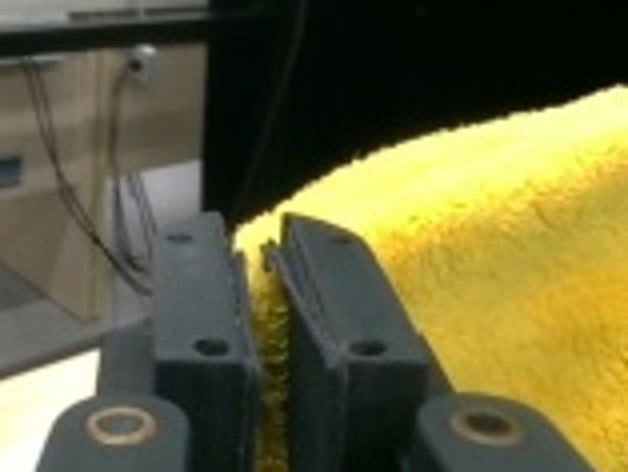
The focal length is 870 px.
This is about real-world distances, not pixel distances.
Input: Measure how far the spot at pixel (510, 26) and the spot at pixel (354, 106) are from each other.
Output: around 1.1 ft
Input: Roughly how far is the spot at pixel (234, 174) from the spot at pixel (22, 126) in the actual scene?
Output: around 1.3 ft
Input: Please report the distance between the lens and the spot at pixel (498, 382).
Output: around 0.5 ft
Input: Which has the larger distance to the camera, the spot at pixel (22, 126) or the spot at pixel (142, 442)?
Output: the spot at pixel (22, 126)
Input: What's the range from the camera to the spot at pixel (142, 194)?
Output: around 6.1 ft
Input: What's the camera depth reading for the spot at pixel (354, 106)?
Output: around 5.5 ft
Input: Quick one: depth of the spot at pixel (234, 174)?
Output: around 5.4 ft
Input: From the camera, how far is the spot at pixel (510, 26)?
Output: around 4.9 ft
